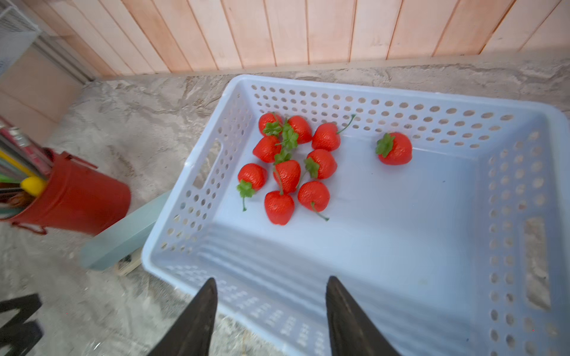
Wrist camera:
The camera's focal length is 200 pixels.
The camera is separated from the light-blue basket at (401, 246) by 9.1 in.
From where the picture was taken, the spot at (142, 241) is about 10.6 in away.
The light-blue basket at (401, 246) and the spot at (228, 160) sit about 9.7 in from each other.
